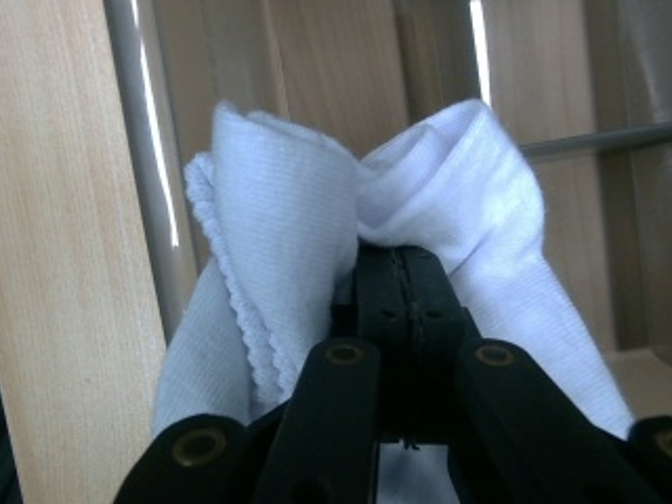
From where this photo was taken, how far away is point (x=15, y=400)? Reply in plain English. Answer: Approximately 17.5 centimeters.
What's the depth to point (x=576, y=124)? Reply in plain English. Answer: 14.5 centimeters.
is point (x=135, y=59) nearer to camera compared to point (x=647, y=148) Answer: no
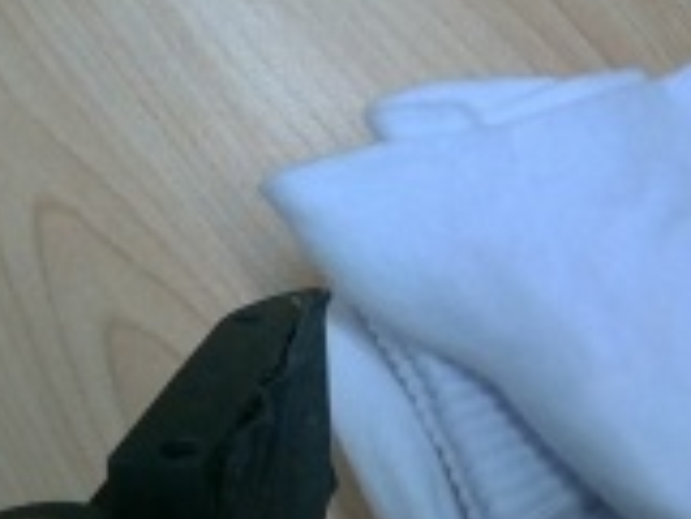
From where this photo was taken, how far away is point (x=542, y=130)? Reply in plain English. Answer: Approximately 16.3 centimeters.
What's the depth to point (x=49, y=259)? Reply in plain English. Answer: 19.4 centimeters.
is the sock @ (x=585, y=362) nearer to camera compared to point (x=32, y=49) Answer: yes
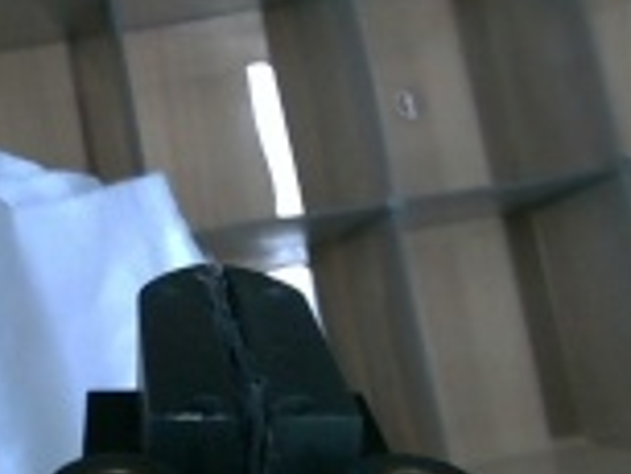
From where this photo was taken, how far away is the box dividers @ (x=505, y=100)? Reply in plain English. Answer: Approximately 28.5 centimeters.
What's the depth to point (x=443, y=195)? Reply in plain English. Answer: 22.9 centimeters.
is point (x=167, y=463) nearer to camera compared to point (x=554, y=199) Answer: yes
